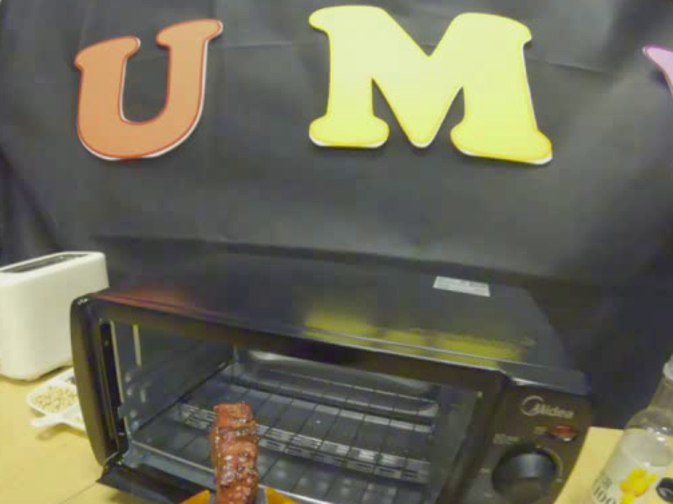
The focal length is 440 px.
1. What's the depth of the spot at 435,269 in this frame?
Roughly 62.1 cm
2. What's the depth of the spot at 392,90 in this frame?
Roughly 62.2 cm
3. What's the depth of the spot at 95,362 in this frame?
Roughly 27.7 cm
